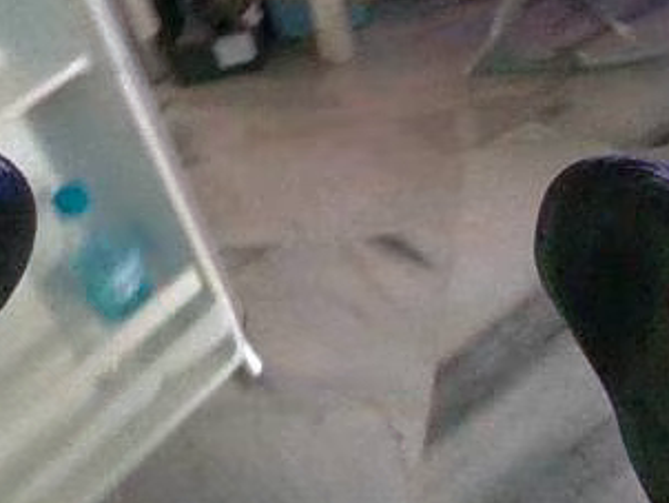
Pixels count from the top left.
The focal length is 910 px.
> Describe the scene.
A blurry, tilted view shows a pale structure with a light rim on the left, with a teal, bottle-like object in or behind it. A brownish-grey surface fills the middle, with indistinct clutter at the top. Dark, rounded gripper fingers show at the left and right edges.
> In this picture, how far from the camera is point (373, 453) in cm?
roughly 107.8 cm
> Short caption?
Blurry view between dark gripper fingers
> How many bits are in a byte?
Eight
> Tell me the distance from the camera to point (417, 470). Report lengths in cm.
roughly 105.2 cm
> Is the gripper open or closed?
The gripper is open, with its dark fingers wide apart.
